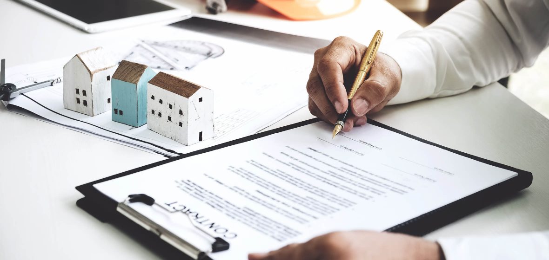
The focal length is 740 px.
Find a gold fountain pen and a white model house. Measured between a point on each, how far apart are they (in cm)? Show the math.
Gold fountain pen: pixel (360, 78), depth ≈ 84.0 cm
White model house: pixel (179, 109), depth ≈ 76.4 cm
Gap in the image plane ≈ 19.9 cm
Depth gap = 84.0 − 76.4 = 7.6 cm
Distance = √(gap in the image plane² + depth gap²) = √(19.9² + 7.6²) = 21.3 cm
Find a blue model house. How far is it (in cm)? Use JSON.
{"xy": [130, 93], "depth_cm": 79.9}
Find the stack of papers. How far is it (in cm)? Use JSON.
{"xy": [195, 61], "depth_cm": 100.6}
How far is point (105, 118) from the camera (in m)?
0.832
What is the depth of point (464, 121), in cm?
86.2
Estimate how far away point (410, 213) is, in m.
0.667
